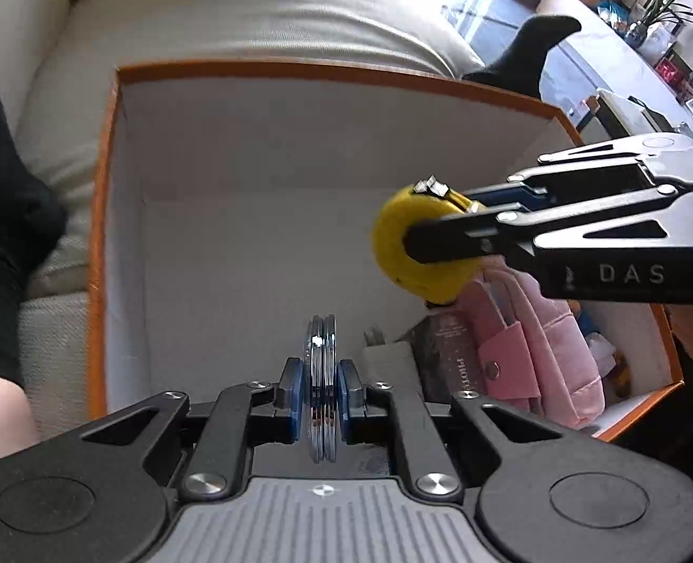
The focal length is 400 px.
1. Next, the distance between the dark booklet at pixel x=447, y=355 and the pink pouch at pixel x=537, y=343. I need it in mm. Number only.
45
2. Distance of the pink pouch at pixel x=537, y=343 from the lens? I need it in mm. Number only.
169
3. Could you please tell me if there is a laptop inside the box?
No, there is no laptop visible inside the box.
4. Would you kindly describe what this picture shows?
A gripper is in front of an open white-lined box with orange edges on a beige cushioned seat, with a pink pouch and other small items in the box's corner and another gripper holding a yellow tape measure above it.
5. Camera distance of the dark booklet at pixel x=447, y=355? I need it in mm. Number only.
189
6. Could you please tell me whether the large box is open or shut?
It is open.
